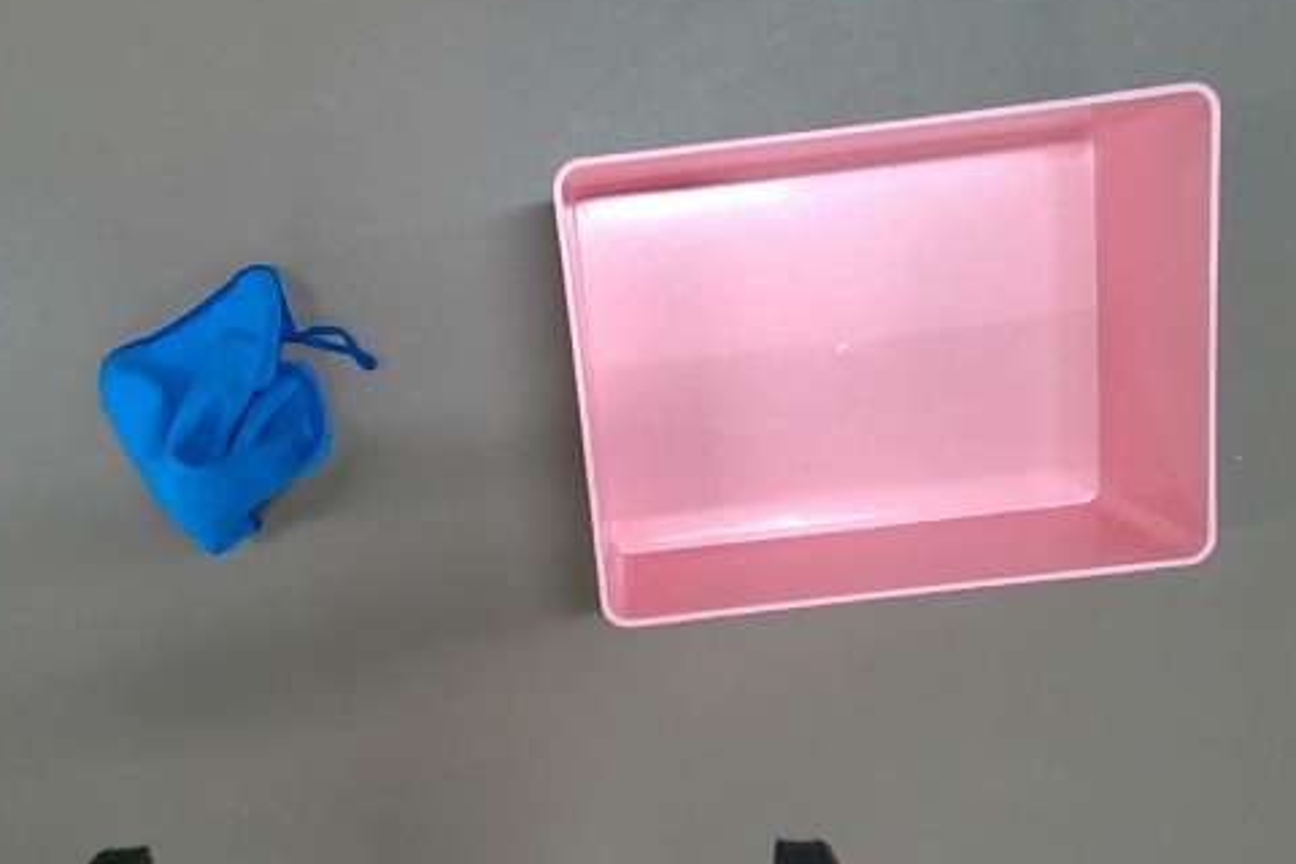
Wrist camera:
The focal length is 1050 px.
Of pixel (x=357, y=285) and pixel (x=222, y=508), pixel (x=222, y=508) is higher.
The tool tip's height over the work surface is forty-eight centimetres.
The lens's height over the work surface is sixty-three centimetres.
